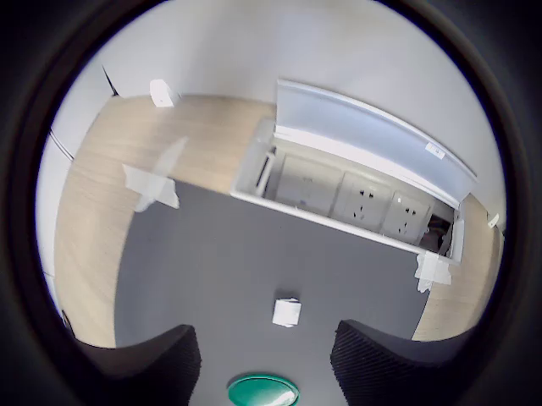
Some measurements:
Please tell me whether the spot at pixel (308,130) or the terminal located at (286,311) is farther from the camera.
Answer:
spot at pixel (308,130)
depth from camera for the spot at pixel (246,99)
Report lengths in m. Number only.
Answer:
0.297
Report the depth value at the lid located at (262,391). Report lengths in m. Number only.
Answer:
0.185
Quick check: how far is the lid located at (262,391) from the terminal located at (286,311) in m? Number only.
Answer:
0.120
